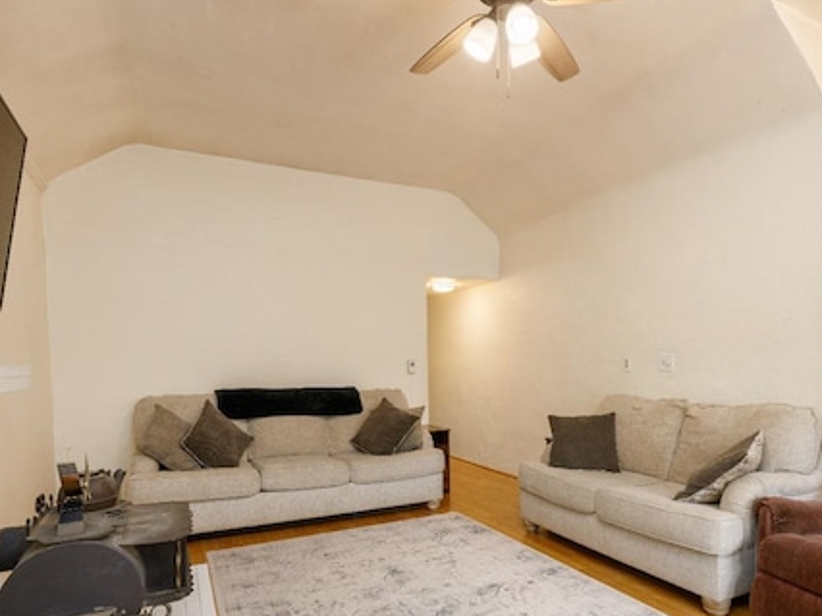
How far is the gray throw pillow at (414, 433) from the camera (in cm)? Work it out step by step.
Endpoints: (417, 406), (409, 451)
Actual size ≈ 39.5 cm
Size in pixels = √((417 − 409)² + (451 − 406)²) = 46 px
Focal length ≈ 540 px
Distance = focal length × actual size ÷ size in pixels = 540 × 39.5 ÷ 46 = 463.7 cm
